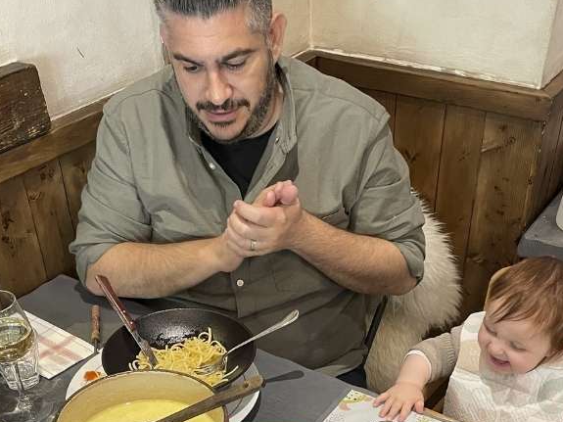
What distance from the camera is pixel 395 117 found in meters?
2.25

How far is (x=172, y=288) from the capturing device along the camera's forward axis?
4.97ft

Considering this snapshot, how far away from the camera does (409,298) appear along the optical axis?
1.88 metres

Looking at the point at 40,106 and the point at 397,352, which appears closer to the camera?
the point at 40,106

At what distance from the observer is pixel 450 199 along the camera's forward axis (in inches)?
88.3

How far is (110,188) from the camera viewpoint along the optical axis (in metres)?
1.56

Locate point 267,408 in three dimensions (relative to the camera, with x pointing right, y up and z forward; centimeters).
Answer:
(-2, -33, 120)

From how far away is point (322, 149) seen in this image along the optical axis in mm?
1583

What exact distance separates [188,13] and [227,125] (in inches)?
9.2

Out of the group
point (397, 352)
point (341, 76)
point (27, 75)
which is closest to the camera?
point (27, 75)

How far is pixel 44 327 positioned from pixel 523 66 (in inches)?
54.8

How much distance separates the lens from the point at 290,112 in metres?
1.56

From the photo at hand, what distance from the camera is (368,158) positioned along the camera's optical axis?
160 centimetres

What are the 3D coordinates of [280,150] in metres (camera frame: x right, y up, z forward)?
(0.00, 0.13, 1.53)

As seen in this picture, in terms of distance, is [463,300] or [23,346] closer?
[23,346]

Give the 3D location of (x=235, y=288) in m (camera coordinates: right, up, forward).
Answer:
(-0.10, -0.17, 1.59)

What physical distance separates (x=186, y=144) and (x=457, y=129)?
923 mm

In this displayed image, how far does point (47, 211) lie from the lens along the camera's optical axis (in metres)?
1.69

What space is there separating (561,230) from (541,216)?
0.31 ft

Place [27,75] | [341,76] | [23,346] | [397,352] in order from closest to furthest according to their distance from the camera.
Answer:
[23,346]
[27,75]
[397,352]
[341,76]

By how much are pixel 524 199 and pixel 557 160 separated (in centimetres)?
23

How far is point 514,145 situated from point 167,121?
102cm

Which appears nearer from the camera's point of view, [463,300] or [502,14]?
[502,14]
